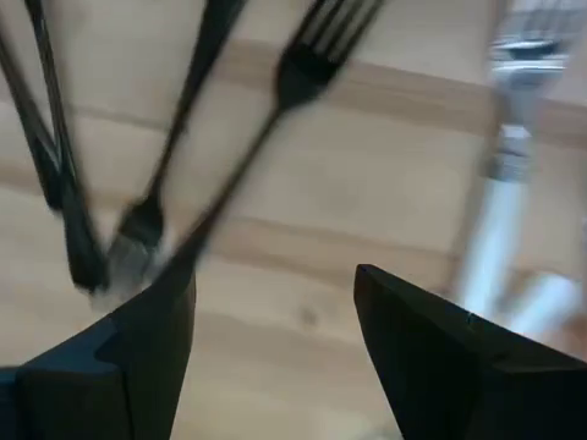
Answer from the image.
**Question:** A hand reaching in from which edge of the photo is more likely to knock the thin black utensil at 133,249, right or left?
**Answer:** left

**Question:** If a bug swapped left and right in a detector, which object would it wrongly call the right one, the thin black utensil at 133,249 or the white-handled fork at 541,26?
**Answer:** the thin black utensil

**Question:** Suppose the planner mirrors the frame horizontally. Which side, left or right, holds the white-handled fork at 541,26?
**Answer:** left

